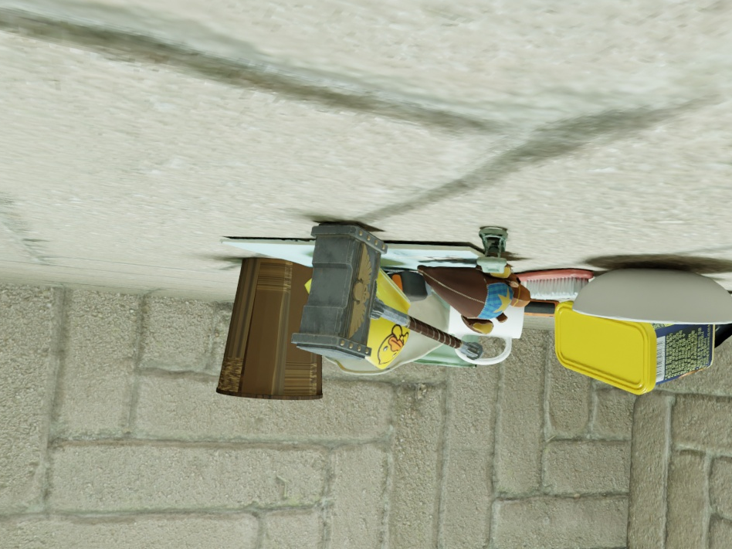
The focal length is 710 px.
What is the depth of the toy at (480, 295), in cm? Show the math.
Edges: (431, 289), (528, 289)
Actual size ≈ 9.3 cm
Size in the image = 528 - 431 = 97 px
Depth = focal length × actual size / size in the image = 710 × 9.3 / 97 = 68.1 cm
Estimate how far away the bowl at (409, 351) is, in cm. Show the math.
Edges: (348, 374), (447, 307)
Actual size ≈ 16.1 cm
Size in the image = √((447 - 348)² + (374 - 307)²) = 120 px
Depth = focal length × actual size / size in the image = 710 × 16.1 / 120 = 95.3 cm
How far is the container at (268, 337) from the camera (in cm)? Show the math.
Edges: (268, 258), (268, 398)
Actual size ≈ 17.8 cm
Size in the image = 398 - 258 = 140 px
Depth = focal length × actual size / size in the image = 710 × 17.8 / 140 = 90.3 cm
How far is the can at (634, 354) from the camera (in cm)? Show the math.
Edges: (554, 340), (711, 364)
Actual size ≈ 17.0 cm
Size in the image = √((711 - 554)² + (364 - 340)²) = 159 px
Depth = focal length × actual size / size in the image = 710 × 17.0 / 159 = 75.9 cm
